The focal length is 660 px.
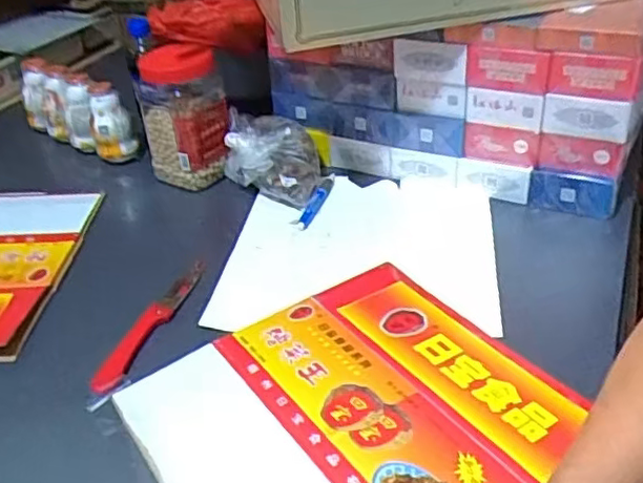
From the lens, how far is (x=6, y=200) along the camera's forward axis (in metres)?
0.894

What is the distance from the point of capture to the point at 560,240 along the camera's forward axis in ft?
2.520

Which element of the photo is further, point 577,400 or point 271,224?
point 271,224

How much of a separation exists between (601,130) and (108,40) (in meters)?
1.625

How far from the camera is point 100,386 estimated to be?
59.5cm

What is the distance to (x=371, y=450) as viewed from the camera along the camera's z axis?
1.656ft

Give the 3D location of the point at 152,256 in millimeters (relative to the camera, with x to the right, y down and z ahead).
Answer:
(-212, 19, 836)

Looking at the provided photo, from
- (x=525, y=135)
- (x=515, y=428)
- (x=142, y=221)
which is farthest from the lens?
(x=142, y=221)

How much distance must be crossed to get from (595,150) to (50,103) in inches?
30.17

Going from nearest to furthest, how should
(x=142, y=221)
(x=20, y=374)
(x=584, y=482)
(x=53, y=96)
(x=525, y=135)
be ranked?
1. (x=584, y=482)
2. (x=20, y=374)
3. (x=525, y=135)
4. (x=142, y=221)
5. (x=53, y=96)

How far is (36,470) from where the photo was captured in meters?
0.535

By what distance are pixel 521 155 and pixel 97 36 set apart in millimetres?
1550

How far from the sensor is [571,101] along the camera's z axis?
2.394 ft

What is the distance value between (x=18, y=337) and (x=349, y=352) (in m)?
0.332

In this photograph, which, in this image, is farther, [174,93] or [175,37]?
[175,37]

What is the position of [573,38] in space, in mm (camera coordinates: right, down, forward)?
(272, -219, 718)

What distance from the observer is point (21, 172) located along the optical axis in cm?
110.1

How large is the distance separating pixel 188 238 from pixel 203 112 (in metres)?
0.173

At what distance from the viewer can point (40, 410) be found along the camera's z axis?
1.918ft

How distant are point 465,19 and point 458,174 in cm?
19.2

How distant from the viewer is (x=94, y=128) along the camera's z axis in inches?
37.16

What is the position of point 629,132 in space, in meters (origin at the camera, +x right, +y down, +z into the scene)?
(0.333, -0.117, 0.717)

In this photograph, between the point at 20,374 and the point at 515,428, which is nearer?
the point at 515,428
